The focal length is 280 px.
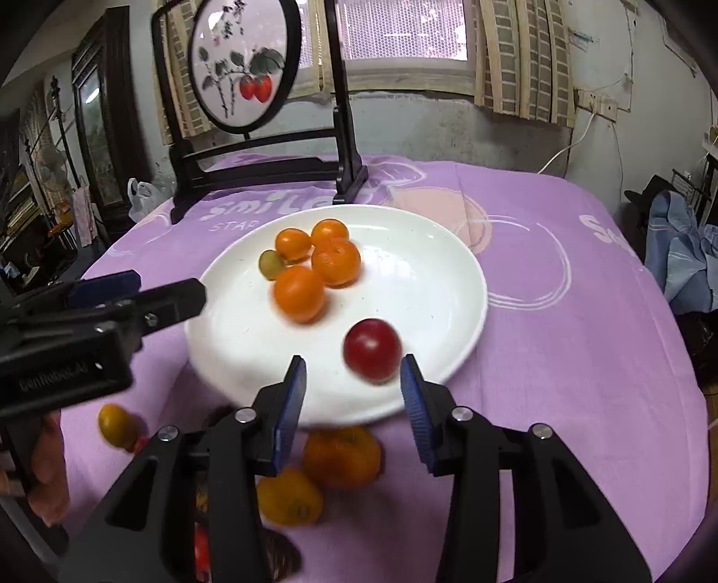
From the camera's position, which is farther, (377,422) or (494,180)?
(494,180)

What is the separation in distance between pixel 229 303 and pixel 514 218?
34.4cm

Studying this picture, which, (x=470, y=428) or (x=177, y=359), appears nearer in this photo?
(x=470, y=428)

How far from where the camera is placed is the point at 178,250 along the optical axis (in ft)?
1.131

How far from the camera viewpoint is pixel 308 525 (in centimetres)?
11.8

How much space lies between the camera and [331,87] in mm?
788

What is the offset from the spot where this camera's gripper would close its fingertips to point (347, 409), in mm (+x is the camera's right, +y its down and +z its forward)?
(-6, 31, 23)

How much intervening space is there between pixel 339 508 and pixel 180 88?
1346mm

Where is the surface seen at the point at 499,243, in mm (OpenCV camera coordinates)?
(159, -55, 273)

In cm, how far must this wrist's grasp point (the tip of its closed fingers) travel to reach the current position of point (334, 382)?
6.2

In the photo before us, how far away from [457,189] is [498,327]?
23.5 cm

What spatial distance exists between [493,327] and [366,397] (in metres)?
0.117

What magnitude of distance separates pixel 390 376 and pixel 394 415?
28 millimetres

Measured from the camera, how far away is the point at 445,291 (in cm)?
23.0

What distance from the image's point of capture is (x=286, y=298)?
20.9 cm

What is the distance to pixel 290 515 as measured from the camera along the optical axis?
10.2 cm

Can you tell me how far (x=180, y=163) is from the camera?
1.386ft

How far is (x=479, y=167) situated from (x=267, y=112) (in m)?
0.364

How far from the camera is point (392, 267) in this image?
266mm

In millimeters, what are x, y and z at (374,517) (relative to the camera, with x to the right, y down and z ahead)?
(11, 129, 121)

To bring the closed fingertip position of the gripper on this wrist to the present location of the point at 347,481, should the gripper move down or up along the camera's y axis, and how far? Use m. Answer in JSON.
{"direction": "down", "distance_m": 0.063}

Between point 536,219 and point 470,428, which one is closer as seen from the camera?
point 470,428

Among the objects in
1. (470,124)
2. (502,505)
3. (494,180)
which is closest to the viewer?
(502,505)

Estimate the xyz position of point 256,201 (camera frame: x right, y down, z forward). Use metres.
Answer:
(-0.164, -0.154, 0.420)

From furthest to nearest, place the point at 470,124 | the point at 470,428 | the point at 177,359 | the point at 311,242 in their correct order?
1. the point at 470,124
2. the point at 311,242
3. the point at 177,359
4. the point at 470,428

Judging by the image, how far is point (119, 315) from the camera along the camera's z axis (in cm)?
7.2

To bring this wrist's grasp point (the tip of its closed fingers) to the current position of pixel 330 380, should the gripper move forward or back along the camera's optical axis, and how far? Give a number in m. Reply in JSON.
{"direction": "forward", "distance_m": 0.057}
